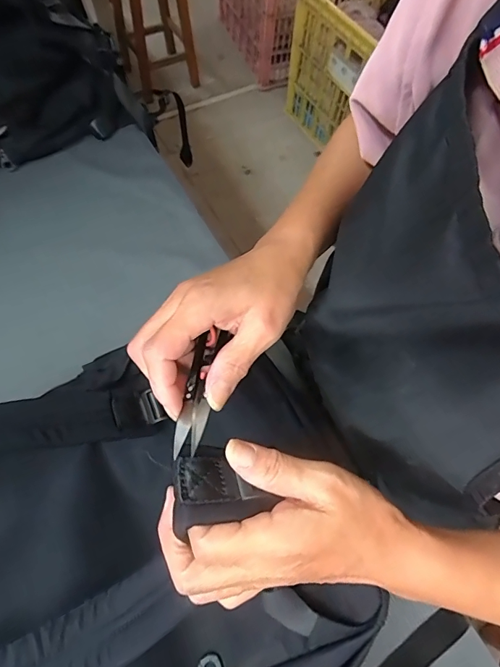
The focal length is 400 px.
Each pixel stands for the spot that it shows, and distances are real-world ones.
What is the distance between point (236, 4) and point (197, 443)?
2195mm

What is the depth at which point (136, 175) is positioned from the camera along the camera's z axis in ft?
1.936

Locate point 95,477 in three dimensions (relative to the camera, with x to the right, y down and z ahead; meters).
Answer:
(-0.135, 0.126, 0.352)

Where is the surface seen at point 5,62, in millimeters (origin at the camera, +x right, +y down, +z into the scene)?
(-304, -337, 504)

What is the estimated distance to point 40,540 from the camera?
328 millimetres

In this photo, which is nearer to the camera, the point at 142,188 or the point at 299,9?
the point at 142,188

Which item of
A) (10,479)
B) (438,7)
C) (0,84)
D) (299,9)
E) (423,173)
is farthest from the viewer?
(299,9)

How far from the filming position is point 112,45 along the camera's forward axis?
52.0cm

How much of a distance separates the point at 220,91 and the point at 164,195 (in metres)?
1.611

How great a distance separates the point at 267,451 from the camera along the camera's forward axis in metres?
0.210

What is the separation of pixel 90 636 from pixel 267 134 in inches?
75.65

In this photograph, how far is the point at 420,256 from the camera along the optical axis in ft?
0.575

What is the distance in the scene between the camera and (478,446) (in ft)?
0.626

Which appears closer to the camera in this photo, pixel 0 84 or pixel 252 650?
pixel 252 650

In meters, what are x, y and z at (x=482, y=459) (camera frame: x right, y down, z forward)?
(0.110, 0.060, 0.191)

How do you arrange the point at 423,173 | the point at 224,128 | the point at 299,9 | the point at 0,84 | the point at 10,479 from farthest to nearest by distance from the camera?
the point at 224,128
the point at 299,9
the point at 0,84
the point at 10,479
the point at 423,173

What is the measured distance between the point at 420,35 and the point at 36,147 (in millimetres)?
550

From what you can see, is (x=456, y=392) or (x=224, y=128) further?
(x=224, y=128)

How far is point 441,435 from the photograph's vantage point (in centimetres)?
20.9

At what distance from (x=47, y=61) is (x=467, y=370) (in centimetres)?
61.4

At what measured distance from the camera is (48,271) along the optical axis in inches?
20.97

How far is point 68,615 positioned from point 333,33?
67.04 inches

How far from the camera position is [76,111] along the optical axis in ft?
1.902
